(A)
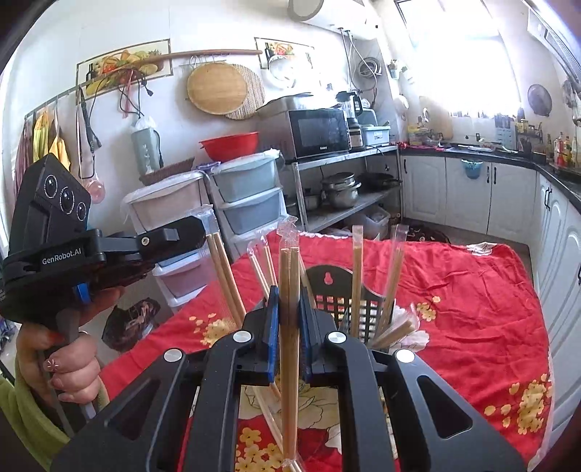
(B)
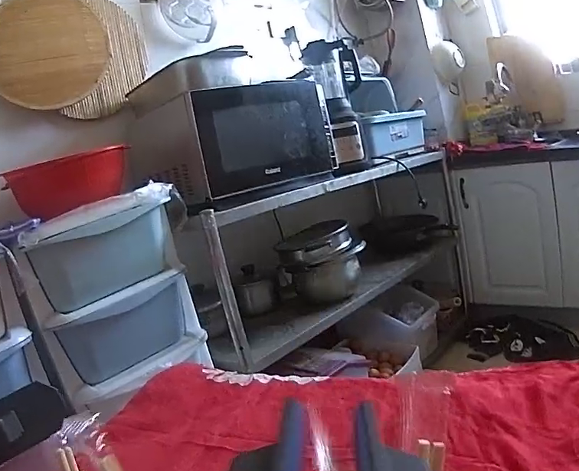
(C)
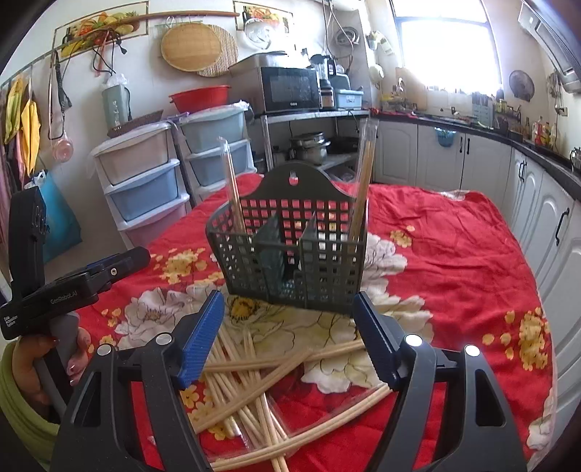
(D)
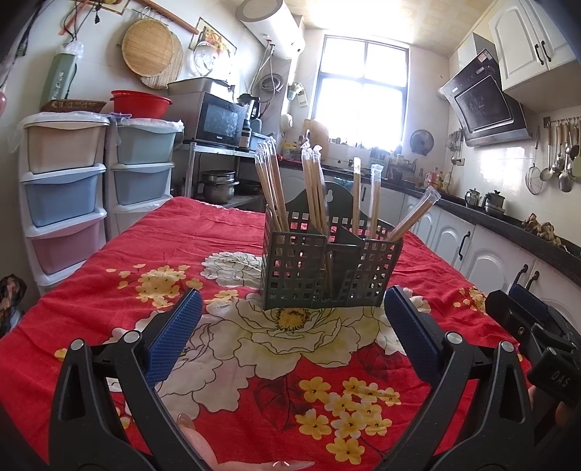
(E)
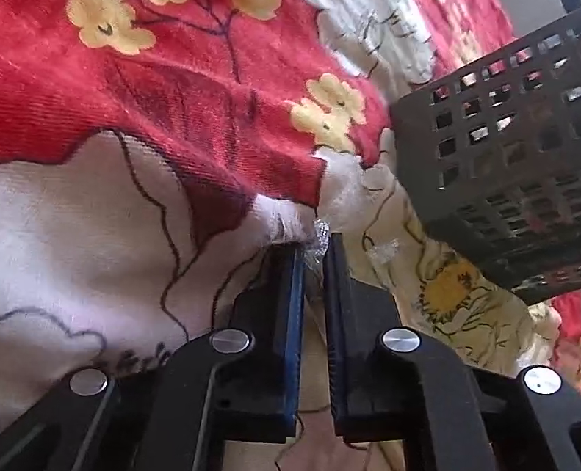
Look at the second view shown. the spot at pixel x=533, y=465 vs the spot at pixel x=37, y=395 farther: the spot at pixel x=533, y=465
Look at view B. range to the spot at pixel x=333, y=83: 143.3 centimeters
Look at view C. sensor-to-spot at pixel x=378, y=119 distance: 161.5 centimeters
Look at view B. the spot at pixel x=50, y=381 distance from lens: 83.6 centimeters
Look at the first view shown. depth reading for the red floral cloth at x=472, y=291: 32.7 centimeters
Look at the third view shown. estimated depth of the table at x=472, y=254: 27.8 centimeters
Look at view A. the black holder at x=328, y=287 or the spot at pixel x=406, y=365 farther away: the black holder at x=328, y=287
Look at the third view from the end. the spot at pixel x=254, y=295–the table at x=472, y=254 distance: 35.5 centimeters
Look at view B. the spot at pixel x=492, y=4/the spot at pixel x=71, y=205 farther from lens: the spot at pixel x=492, y=4
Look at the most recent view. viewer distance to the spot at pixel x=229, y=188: 9.3 centimeters
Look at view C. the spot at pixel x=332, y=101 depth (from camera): 128.0 centimeters
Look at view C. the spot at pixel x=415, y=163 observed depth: 159.2 centimeters
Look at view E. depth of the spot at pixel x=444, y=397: 6.6 centimeters
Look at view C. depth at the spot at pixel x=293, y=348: 22.0 centimeters
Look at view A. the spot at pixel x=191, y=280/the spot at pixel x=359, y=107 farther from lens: the spot at pixel x=359, y=107
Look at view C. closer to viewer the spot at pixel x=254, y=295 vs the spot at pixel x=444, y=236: the spot at pixel x=254, y=295
